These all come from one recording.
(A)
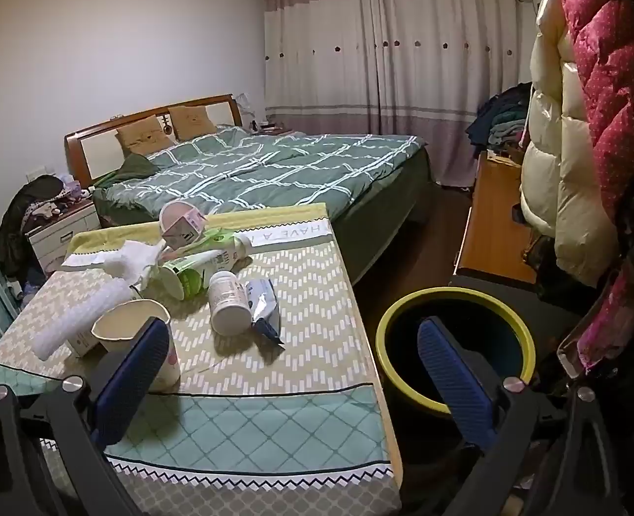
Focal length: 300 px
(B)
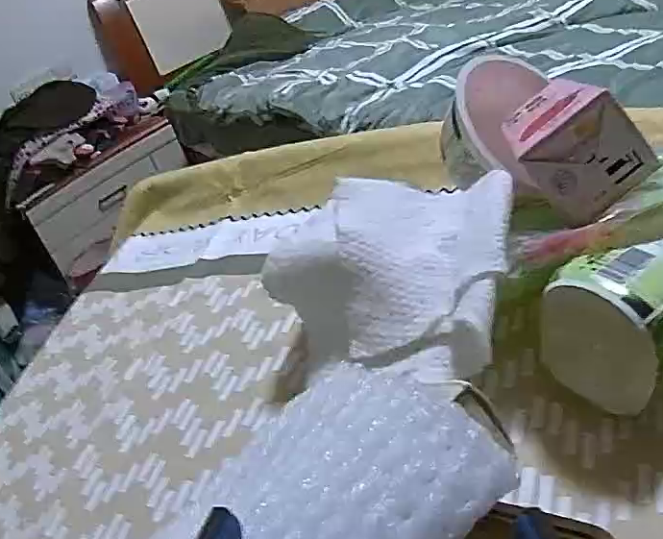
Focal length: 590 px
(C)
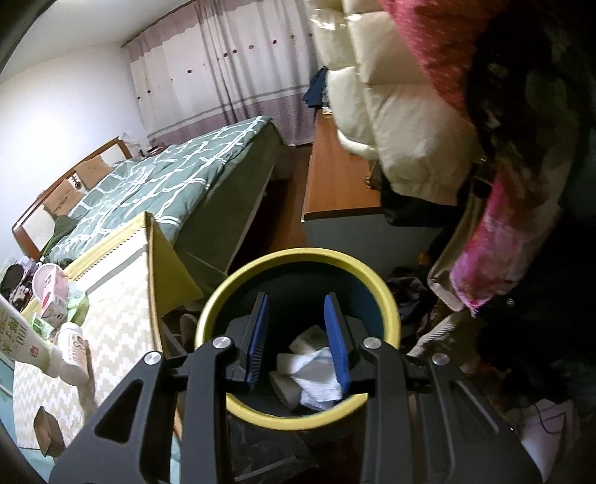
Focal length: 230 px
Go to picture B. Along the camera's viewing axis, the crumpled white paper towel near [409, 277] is 0.24 m out.
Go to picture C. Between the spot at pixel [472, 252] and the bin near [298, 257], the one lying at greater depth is the bin near [298, 257].
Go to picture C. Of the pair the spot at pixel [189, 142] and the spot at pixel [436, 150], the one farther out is the spot at pixel [189, 142].
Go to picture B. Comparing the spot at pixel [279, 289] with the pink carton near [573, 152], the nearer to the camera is the pink carton near [573, 152].
